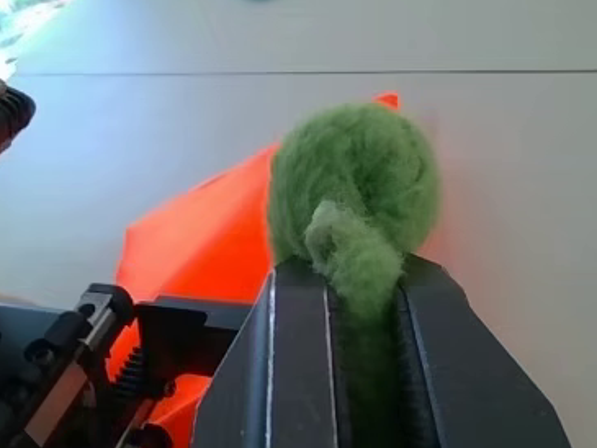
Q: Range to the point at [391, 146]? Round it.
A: 9 cm.
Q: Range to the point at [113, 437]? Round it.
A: 16 cm.
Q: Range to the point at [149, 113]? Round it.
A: 45 cm.
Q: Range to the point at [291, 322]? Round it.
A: 7 cm.
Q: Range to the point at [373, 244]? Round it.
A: 8 cm.
